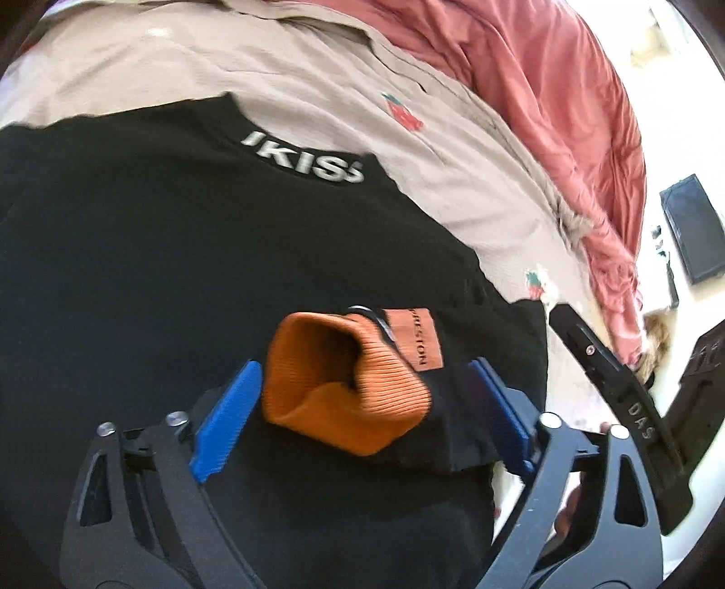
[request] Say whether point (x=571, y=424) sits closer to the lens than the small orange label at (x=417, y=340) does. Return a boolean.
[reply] False
